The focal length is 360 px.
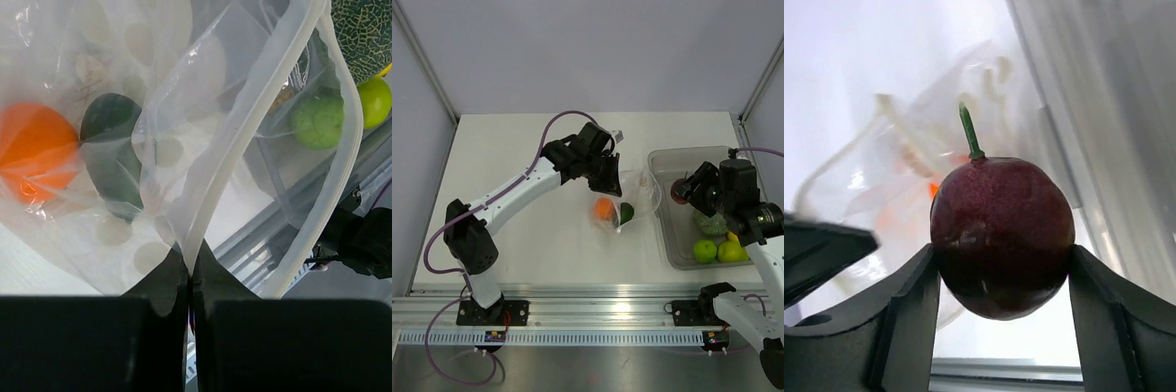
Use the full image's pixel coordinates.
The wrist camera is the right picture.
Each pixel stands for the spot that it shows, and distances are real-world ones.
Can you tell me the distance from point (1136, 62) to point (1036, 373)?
37.1cm

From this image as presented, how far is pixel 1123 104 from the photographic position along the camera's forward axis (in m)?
0.341

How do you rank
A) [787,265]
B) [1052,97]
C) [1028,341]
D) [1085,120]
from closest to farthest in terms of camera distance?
[787,265], [1052,97], [1085,120], [1028,341]

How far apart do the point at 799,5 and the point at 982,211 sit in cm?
75.2

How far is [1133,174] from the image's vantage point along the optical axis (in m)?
0.339

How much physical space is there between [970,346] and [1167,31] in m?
0.444

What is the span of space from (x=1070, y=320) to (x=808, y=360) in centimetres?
38.8

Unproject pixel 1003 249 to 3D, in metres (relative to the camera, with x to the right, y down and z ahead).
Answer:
(0.008, 0.018, 0.119)

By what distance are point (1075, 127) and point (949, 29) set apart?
27.6 centimetres

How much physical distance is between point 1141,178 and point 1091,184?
9.0 centimetres

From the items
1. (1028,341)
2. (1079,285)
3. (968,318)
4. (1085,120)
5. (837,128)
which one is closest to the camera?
(1079,285)

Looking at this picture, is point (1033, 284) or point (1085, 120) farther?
point (1085, 120)

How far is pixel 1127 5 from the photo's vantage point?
1.091 feet

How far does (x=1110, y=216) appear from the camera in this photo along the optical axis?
35.7 centimetres

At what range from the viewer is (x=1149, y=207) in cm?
33.3

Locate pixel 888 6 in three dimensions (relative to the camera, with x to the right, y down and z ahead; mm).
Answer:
(-134, -279, 543)

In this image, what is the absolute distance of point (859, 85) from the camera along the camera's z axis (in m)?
0.603

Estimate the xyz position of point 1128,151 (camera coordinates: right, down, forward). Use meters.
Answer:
(0.146, -0.043, 0.341)

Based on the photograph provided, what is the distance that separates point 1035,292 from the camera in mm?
126

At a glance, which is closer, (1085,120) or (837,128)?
(1085,120)

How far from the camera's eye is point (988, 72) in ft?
1.445

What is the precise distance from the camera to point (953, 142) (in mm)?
477

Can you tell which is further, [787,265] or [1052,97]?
[1052,97]
